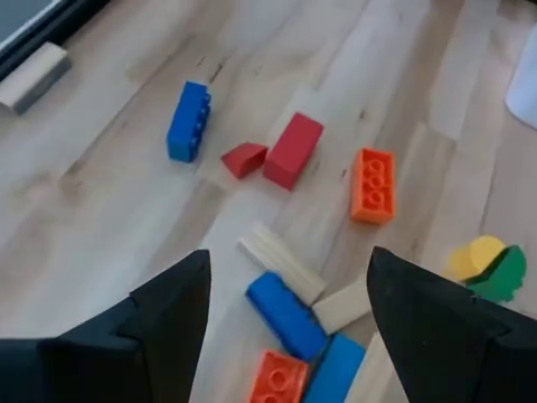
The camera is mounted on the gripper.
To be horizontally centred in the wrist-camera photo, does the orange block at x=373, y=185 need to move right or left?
Left
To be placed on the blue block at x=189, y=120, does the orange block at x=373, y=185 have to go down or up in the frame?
Up
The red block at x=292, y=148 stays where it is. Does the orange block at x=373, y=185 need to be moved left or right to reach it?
Left
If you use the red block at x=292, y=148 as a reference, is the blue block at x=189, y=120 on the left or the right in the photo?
Left
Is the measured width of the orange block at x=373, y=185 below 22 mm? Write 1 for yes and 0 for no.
0
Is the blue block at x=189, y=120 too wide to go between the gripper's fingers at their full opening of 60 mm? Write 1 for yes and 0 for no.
0
